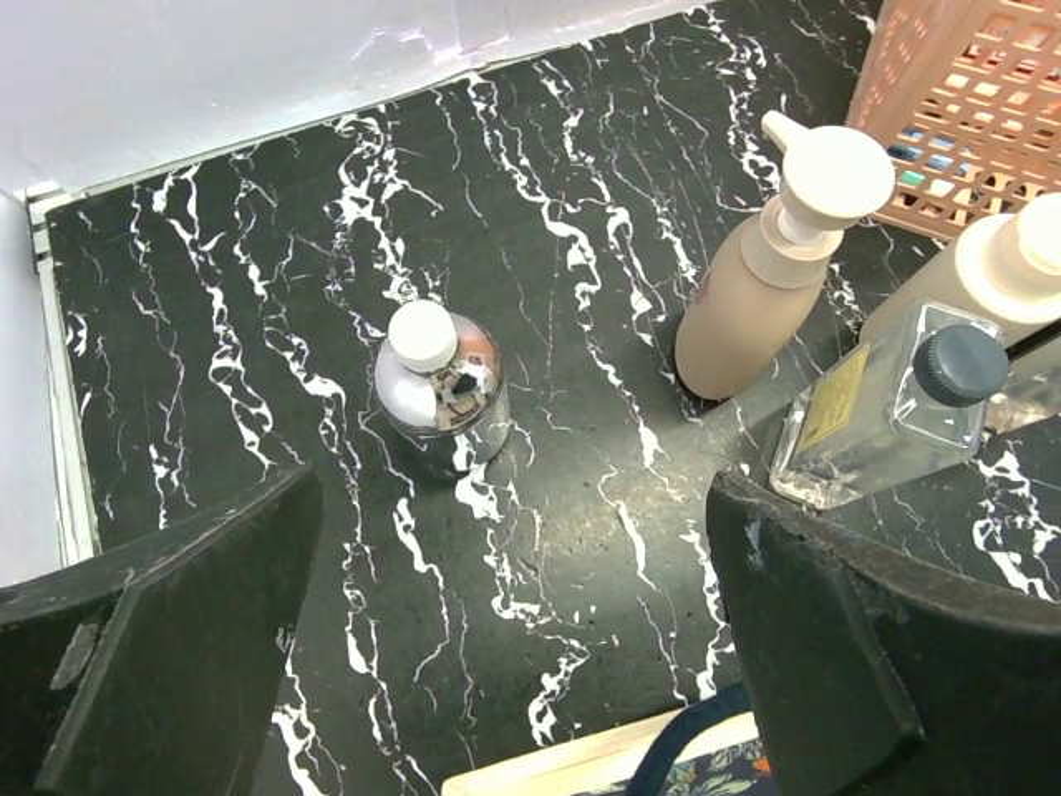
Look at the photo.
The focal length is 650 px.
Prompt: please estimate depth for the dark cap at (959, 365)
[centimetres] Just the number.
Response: 28.2

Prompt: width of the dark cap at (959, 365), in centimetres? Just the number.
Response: 3.7

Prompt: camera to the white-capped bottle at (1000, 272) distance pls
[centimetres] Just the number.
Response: 34.6

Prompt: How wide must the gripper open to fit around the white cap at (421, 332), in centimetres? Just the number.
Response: 3.0

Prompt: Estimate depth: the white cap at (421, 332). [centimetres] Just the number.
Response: 30.6

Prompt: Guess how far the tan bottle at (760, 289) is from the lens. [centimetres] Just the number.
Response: 34.4

